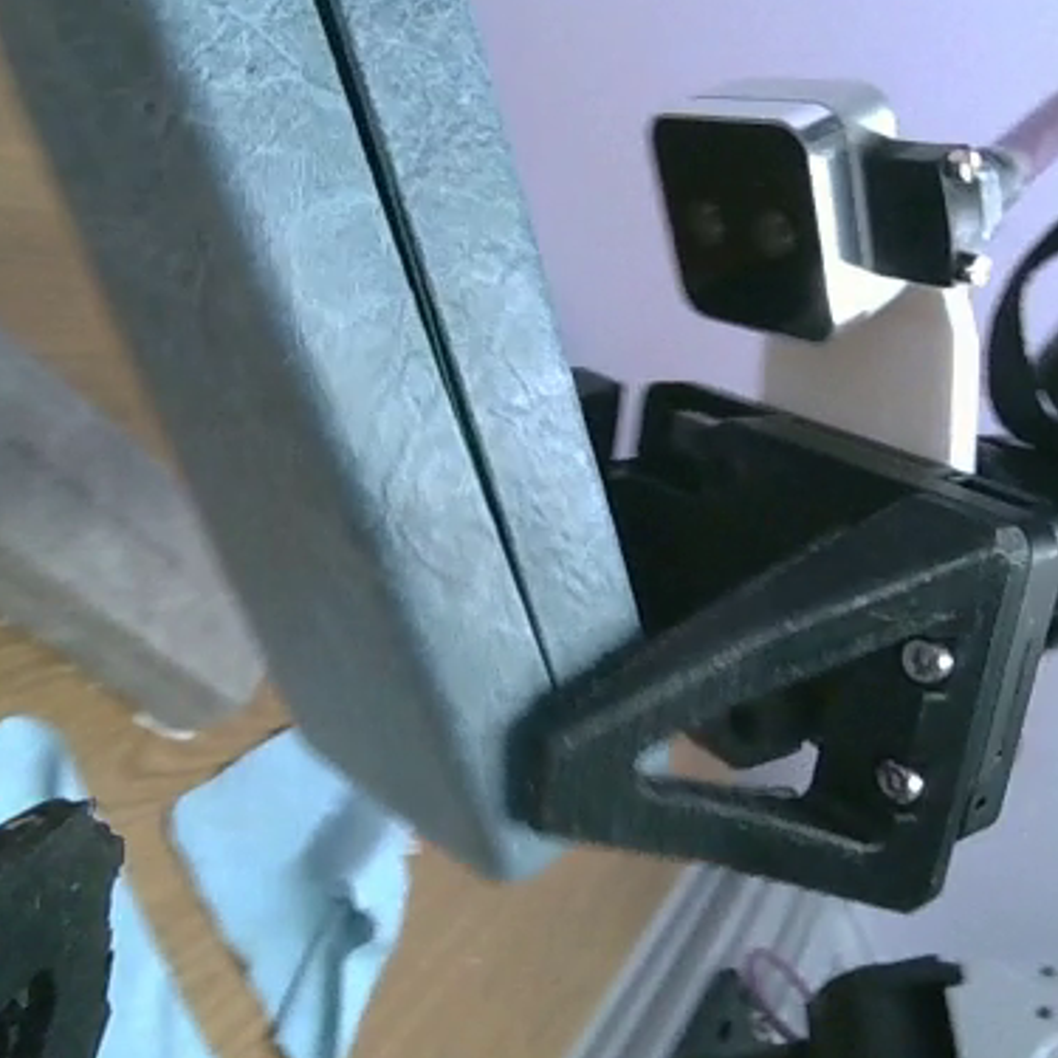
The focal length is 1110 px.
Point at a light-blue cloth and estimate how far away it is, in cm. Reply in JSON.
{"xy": [300, 864], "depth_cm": 40.2}
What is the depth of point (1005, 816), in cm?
75.4
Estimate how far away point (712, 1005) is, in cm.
59.1
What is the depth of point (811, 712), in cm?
19.2
